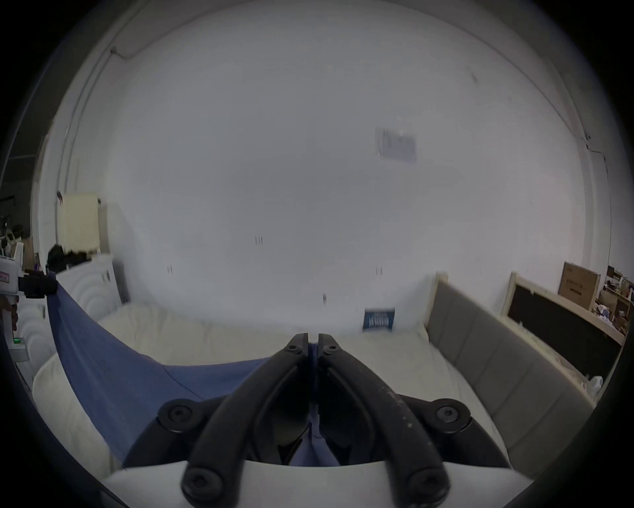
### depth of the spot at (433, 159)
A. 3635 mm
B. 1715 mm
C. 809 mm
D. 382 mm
C

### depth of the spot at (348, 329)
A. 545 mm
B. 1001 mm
B

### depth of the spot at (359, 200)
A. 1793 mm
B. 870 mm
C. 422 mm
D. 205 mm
B

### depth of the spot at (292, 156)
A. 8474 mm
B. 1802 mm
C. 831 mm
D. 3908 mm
C

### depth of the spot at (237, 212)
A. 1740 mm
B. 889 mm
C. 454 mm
B

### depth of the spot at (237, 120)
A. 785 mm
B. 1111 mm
A

